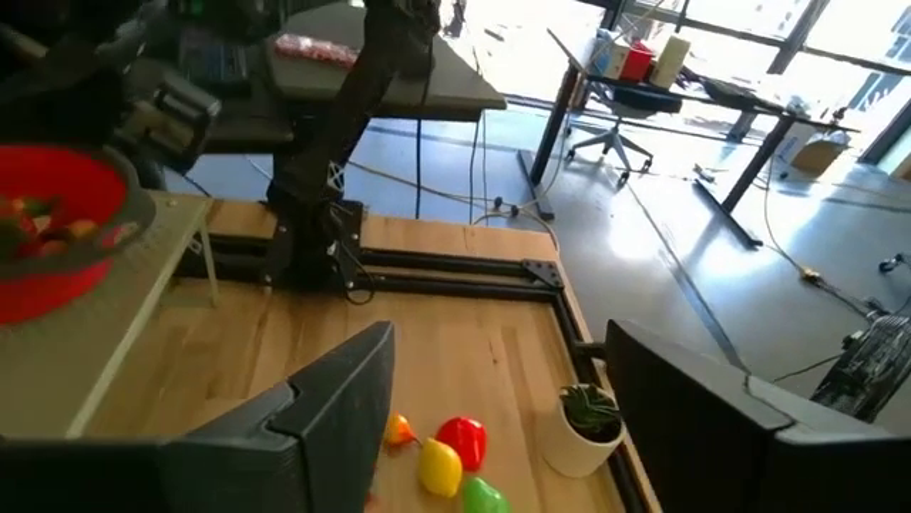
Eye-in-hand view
Ignoring left-right and up-down, how far ahead of the fingers along the approach axis is the green plant?
Roughly 30.0 cm ahead of the tips.
how far left right up down to get on the green plant
Shift 12.4 cm right and 26.7 cm down.
